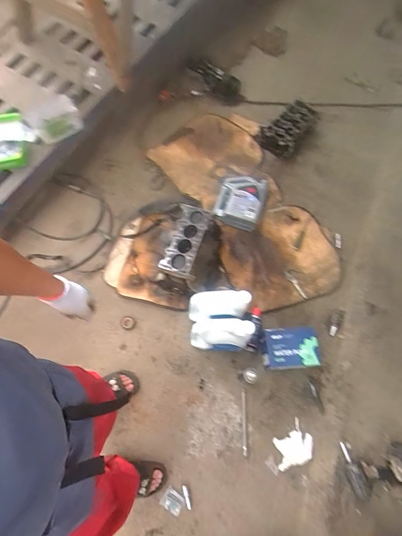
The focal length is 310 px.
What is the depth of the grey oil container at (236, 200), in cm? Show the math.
Edges: (248, 176), (232, 226)
True span: about 26.8 cm
Span in the image = sqrt((248 - 232)^2 + (226 - 176)^2) = 52 px
Distance from the camera = focal length * true span / span in the image = 310 * 26.8 / 52 = 159.8 cm
